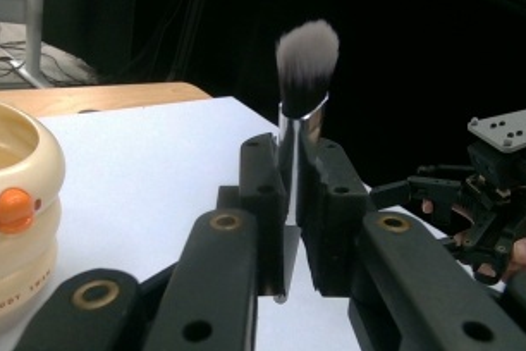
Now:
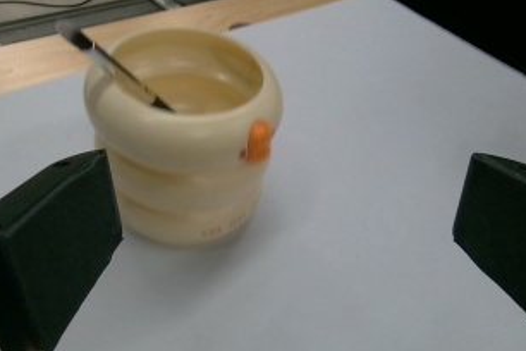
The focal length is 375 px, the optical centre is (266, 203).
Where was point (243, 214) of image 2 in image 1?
[16, 296]
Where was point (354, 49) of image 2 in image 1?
[202, 141]
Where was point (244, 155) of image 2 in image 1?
out of view
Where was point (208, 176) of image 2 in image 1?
out of view
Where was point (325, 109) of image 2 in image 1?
[158, 192]
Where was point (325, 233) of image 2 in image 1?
hidden
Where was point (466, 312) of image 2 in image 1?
out of view
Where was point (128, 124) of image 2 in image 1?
out of view
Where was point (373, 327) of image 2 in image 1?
out of view
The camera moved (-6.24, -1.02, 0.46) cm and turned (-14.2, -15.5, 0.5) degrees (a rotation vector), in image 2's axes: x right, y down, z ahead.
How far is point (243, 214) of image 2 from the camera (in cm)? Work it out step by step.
In image 1: (16, 296)
Lens distortion: small
With the camera's turn undone = (16, 296) rotated by (14.2, 15.5, -0.5) degrees = (148, 197)
Parallax in x = 148 − 243 = -95 px
Pixels from centre = 148 − 266 = -118 px
Depth = (focal length × move right − pixels from centre × move ahead) / parallax = (375 × (-6.24) − (-118) × 0.46) / (-95) = (-2340 − (-54.28)) / (-95) = -2285.72 / (-95) = 24.1 cm
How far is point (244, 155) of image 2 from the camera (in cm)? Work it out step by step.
In image 1: out of view, so can't triangulate
Depth ≈ 18.2 cm
